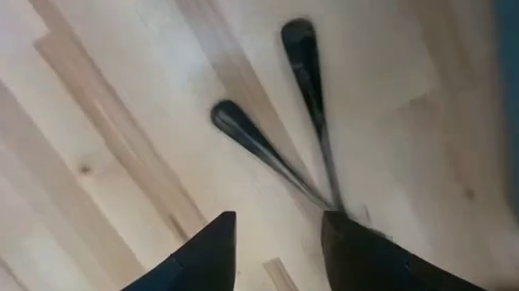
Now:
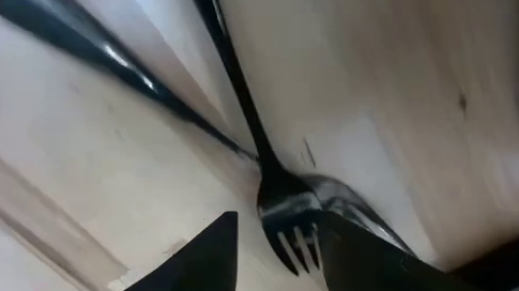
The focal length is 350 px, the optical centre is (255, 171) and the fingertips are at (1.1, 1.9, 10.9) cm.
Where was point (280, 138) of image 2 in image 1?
[350, 202]
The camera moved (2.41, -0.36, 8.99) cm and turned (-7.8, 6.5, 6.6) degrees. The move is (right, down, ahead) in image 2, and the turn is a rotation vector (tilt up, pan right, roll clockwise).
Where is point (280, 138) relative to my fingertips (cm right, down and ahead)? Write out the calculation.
Match in image 1: (350, 202)
Lens distortion: small
Corrected for the turn = (350, 202) rotated by (7.8, -6.5, -6.6) degrees = (309, 146)
Shift in x = 309 − 280 = 29 px
Pixels from centre = 309 − 255 = 54 px
Depth = (focal length × move right − pixels from centre × move ahead) / shift = (350 × 2.41 − 54 × 8.99) / 29 = (843.5 − 485.46) / 29 = 358.04 / 29 = 12.3 cm
Right of the camera = (x − centre x) × depth / focal length = (280 − 255) × 12.3 / 350 = 0.9 cm
Down from the camera = (y − centre y) × depth / focal length = (138 − 171) × 12.3 / 350 = -1.2 cm
From the fingertips = (right, down, depth) − fingertips = (0.9, -1.2, 12.3) − (1.1, 1.9, 10.9) = (-0.2, -3.1, 1.4) cm
Between the fingers? no
